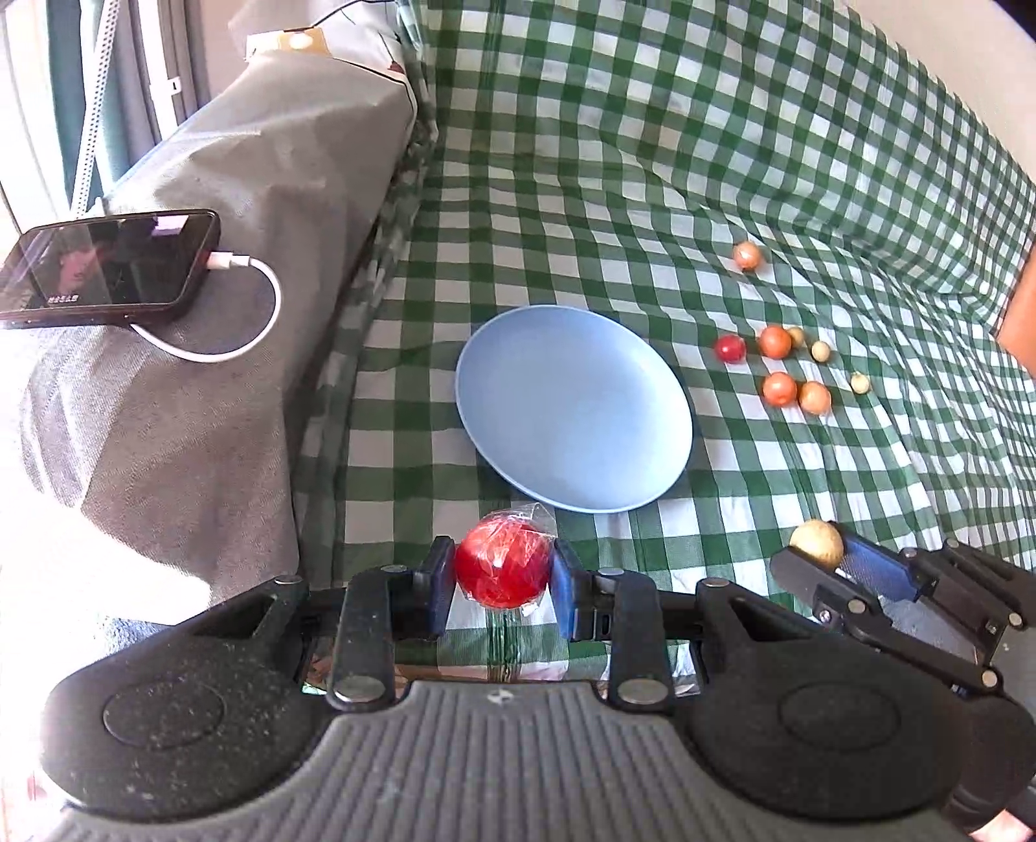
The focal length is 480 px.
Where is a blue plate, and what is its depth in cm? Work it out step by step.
Location: (570, 405)
Opposite edges: (485, 324), (662, 493)
Apparent size = √((662 − 485)² + (493 − 324)²) = 245 px
True size ≈ 19.3 cm
Depth = focal length × true size / apparent size = 480 × 19.3 / 245 = 37.8 cm
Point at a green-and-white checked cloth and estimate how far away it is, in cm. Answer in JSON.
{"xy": [609, 144], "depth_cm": 56.4}
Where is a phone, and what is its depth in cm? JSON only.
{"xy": [135, 267], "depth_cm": 18.0}
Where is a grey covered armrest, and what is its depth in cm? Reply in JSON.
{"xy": [146, 492], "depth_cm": 16.6}
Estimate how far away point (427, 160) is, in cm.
52.0
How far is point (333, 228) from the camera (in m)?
0.320
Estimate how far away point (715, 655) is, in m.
0.072
